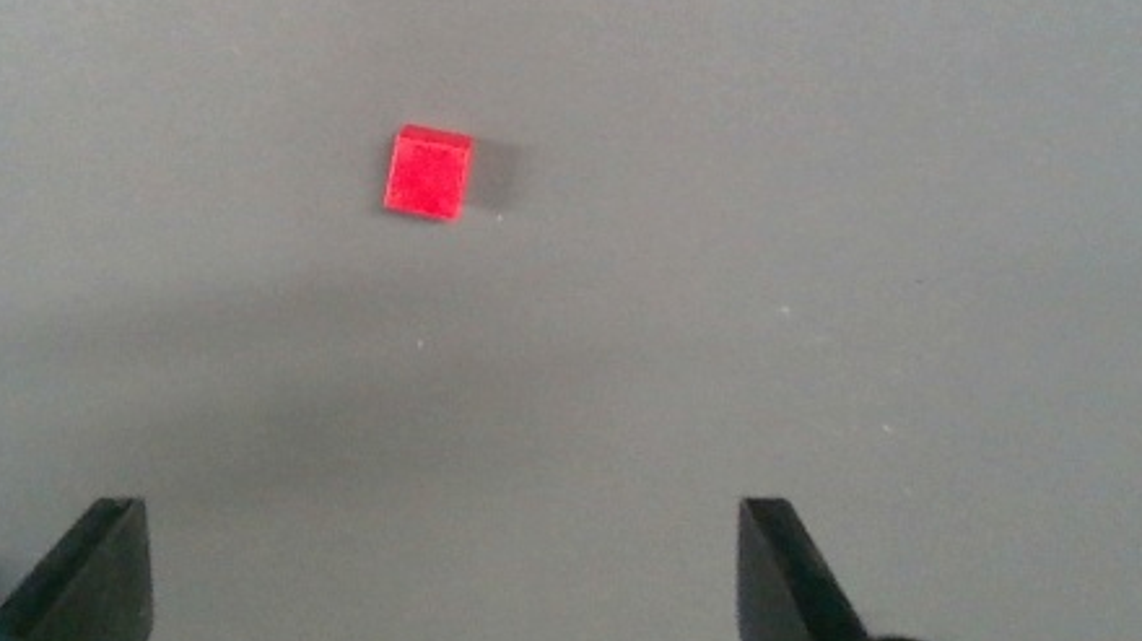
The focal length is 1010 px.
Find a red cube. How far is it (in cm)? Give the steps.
Location: (426, 157)
Endpoints: (421, 213), (435, 132)
Size in the image = √((435 - 421)² + (213 - 132)²) = 82 px
True size ≈ 4.1 cm
Depth = focal length × true size / size in the image = 1010 × 4.1 / 82 = 50.5 cm
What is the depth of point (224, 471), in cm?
55.2
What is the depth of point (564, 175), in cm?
51.1
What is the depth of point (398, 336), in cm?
53.2
